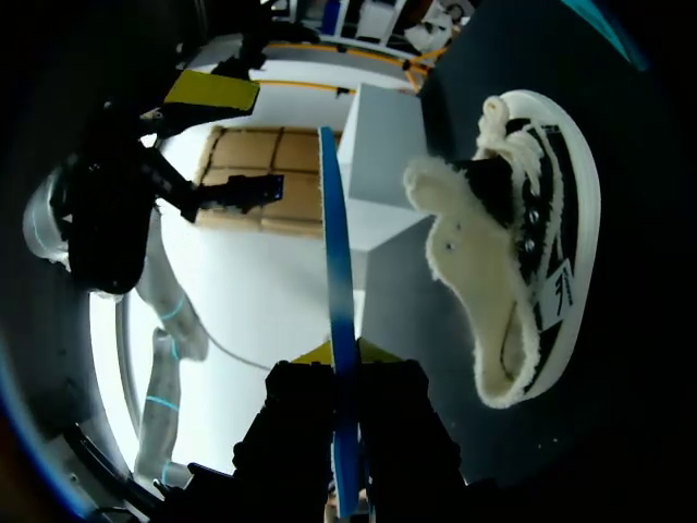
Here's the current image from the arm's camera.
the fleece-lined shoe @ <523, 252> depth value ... 8.7 cm
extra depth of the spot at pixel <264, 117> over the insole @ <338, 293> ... 149.3 cm
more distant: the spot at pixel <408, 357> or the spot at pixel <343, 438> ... the spot at pixel <408, 357>
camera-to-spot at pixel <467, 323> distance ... 24.0 cm
